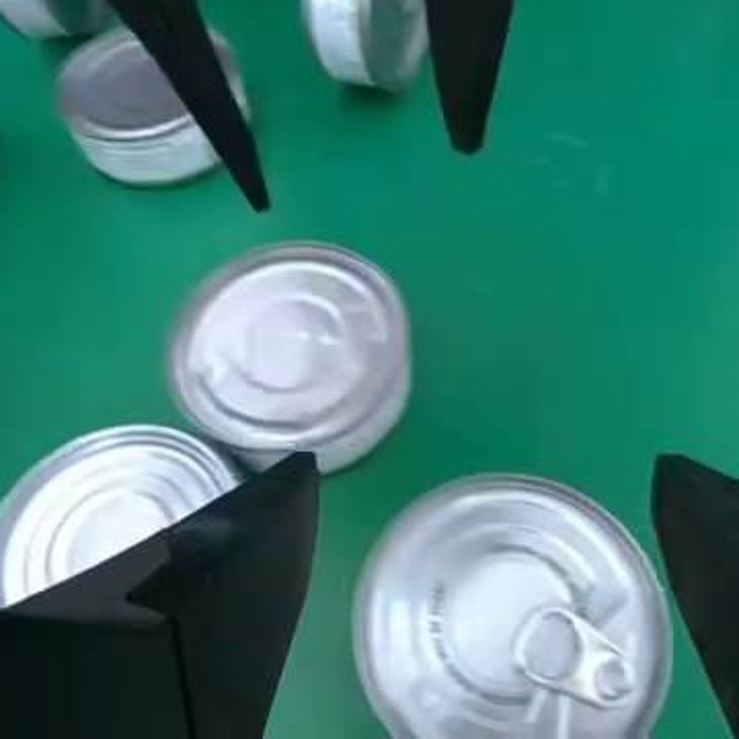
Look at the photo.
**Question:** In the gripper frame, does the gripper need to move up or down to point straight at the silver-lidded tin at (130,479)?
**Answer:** It's down.

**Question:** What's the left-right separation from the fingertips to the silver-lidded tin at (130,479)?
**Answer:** 3.9 inches left or so.

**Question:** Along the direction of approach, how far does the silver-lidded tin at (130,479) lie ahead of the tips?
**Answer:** Around 3.4 inches to go.

